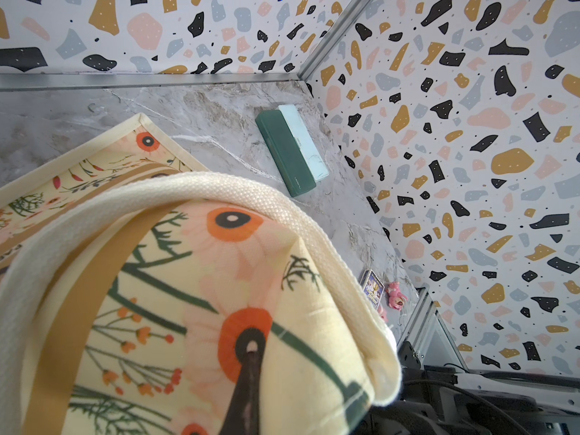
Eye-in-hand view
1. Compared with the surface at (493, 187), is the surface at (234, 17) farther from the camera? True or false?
False.
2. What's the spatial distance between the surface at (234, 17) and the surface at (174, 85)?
164 mm.
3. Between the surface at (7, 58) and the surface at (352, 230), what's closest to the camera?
The surface at (7, 58).
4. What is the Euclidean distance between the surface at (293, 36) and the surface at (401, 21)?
265 mm.
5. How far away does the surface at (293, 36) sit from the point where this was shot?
620 mm.
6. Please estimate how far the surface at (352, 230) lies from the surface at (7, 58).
689 mm.
